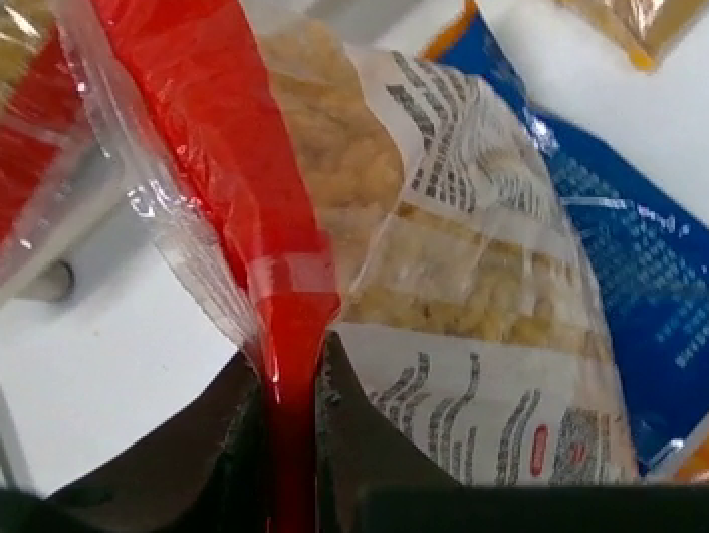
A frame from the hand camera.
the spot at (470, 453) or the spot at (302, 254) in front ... The spot at (302, 254)
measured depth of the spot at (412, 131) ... 0.182 m
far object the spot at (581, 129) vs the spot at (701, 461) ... The spot at (581, 129)
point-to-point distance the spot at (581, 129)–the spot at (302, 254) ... 0.249 m
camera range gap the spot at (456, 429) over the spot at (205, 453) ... 0.083 m
